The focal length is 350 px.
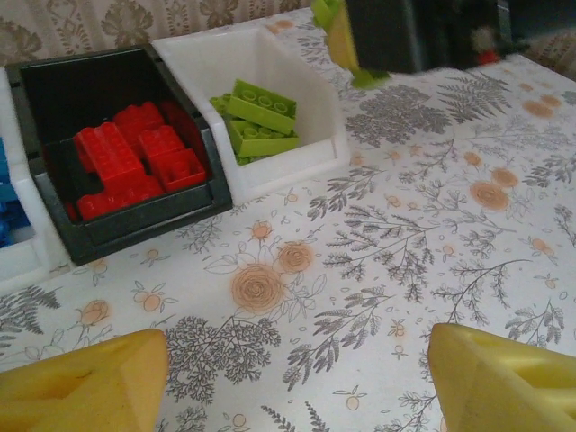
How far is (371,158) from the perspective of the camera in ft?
1.24

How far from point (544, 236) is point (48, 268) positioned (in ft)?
1.37

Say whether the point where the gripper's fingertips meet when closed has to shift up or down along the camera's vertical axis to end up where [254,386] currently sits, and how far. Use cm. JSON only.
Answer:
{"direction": "down", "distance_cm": 7.7}

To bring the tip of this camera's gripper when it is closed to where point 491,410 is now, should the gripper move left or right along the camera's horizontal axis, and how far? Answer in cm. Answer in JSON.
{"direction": "right", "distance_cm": 3.6}

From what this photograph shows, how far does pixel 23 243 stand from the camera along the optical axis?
22.3 centimetres

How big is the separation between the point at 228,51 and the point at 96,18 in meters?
0.21

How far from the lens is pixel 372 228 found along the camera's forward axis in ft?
1.05

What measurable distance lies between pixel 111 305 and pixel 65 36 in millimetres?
371

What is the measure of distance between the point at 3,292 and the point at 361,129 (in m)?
0.36

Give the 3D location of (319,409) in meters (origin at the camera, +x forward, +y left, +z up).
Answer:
(0.223, -0.019, -0.123)

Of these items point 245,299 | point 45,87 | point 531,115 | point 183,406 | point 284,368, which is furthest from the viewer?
point 531,115

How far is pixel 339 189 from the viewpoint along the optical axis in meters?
0.35

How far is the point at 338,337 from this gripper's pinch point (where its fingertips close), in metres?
0.17

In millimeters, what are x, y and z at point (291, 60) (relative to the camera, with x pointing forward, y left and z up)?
(340, 0, 152)

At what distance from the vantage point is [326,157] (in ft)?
1.04

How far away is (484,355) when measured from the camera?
0.07m

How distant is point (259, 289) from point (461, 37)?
20.5cm

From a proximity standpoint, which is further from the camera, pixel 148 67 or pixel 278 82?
pixel 278 82

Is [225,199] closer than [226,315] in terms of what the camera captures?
No

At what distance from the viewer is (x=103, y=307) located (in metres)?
0.25

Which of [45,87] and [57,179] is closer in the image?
[57,179]

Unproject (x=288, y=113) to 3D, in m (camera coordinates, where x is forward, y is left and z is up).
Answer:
(0.345, 0.003, 0.101)

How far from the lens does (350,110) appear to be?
1.416 ft

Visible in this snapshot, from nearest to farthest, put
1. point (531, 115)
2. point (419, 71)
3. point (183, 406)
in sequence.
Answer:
point (419, 71) < point (183, 406) < point (531, 115)

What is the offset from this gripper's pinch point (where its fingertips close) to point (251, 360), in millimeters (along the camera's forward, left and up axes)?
(144, 29, -63)

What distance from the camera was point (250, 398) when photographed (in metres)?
0.22

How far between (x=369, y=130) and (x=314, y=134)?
0.308ft
